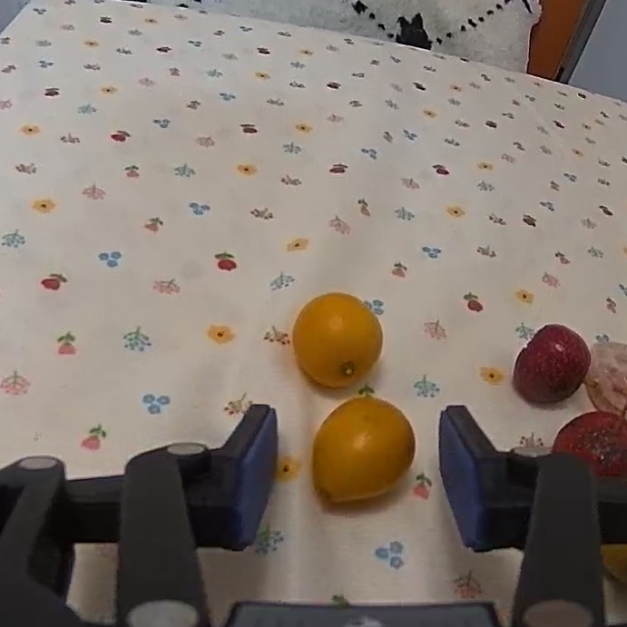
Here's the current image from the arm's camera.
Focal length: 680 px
> From the camera's view, is the claim 'the orange at (337, 337) is not left of the small red fruit at (599, 439)' mistaken?
(A) yes
(B) no
(A) yes
> Pulling a string tight with the orange at (337, 337) as the anchor and the small red fruit at (599, 439) as the far end, which way does it stretch in the image, right or left?
(A) left
(B) right
(B) right
> Which of the small red fruit at (599, 439) or the orange at (337, 337) would a wiper moving downward from the image's top border reach sooner?
(A) the orange
(B) the small red fruit
(A) the orange
